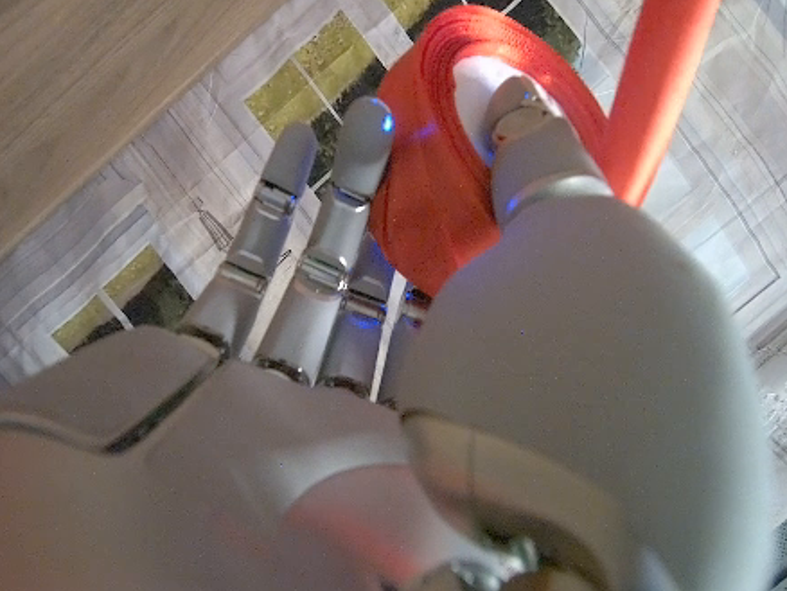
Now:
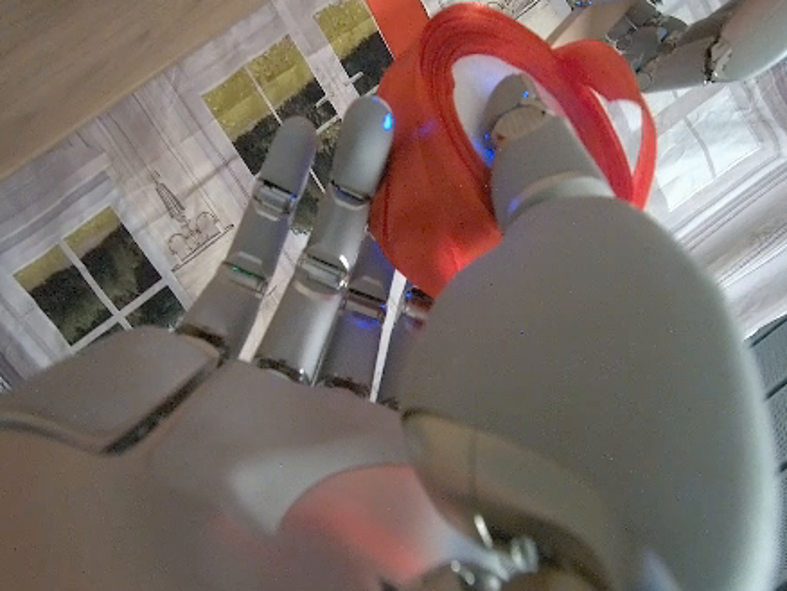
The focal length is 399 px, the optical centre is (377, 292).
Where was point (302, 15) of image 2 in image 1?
out of view
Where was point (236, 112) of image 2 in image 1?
[285, 113]
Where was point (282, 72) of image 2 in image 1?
[337, 57]
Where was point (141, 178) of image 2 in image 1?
[182, 208]
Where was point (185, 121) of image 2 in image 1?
[228, 133]
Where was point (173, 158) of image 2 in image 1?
[216, 180]
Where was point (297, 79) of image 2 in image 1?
[355, 63]
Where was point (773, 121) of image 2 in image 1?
out of view
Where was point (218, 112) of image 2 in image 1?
[264, 117]
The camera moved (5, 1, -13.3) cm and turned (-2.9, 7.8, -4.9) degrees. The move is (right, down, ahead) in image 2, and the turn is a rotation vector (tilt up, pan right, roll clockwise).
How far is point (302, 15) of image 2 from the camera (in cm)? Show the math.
In image 1: out of view, so can't triangulate
Depth by eye ≈ 57.6 cm
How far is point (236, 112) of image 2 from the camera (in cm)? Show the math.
In image 1: (285, 113)
Lens distortion: small, but non-square pixels can throw off triangulation
Depth by eye ≈ 58.1 cm
